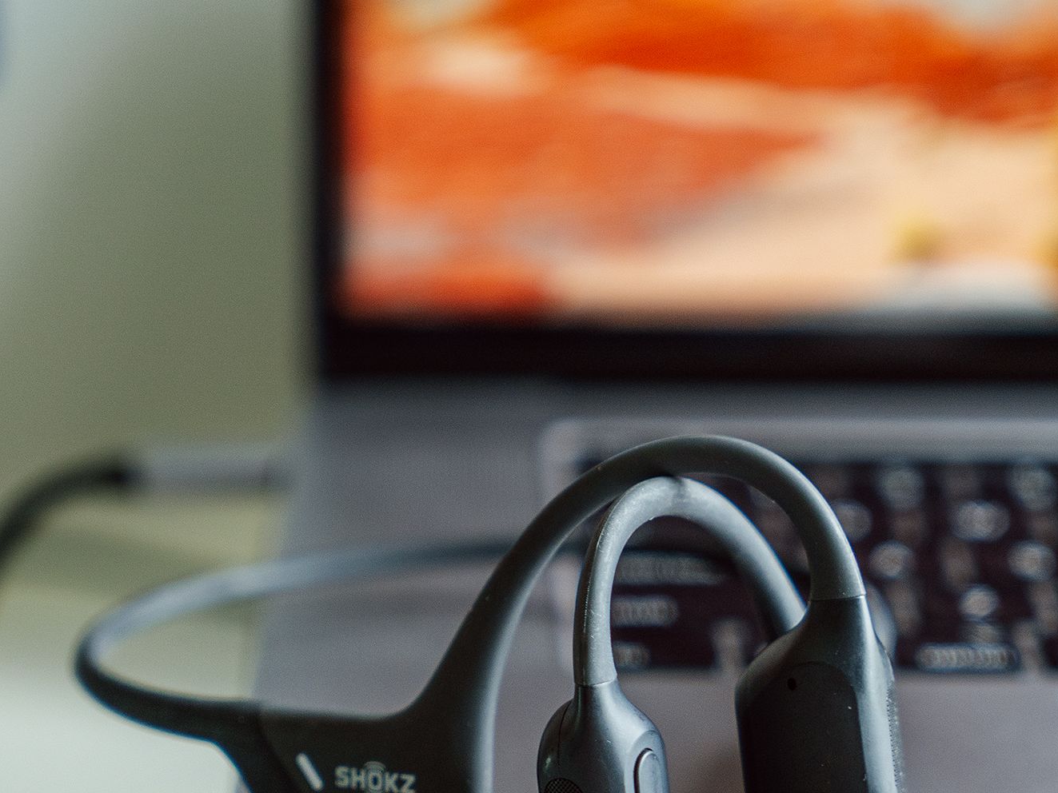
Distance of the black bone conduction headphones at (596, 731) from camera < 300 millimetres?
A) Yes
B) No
B
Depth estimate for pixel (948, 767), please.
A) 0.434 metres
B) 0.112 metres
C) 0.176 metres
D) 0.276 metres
A
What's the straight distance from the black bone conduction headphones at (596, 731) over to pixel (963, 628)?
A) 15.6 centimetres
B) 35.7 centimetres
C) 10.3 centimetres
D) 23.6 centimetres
A
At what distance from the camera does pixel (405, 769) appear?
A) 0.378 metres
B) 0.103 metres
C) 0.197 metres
A
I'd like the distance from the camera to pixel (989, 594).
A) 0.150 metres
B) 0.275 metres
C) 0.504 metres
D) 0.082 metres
C
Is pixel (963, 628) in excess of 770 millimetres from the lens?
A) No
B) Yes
A
